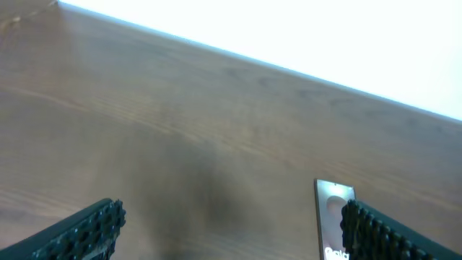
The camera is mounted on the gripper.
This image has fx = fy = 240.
what's the forward distance to the phone located at (x=334, y=193) from the fingertips along the gripper's axis
(in inches) Return JSON. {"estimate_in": 10.3}
Where is the phone located at (x=334, y=193) left-right relative to the gripper fingers, and how far in inches? Return JSON. Positive means right. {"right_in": 7.3}
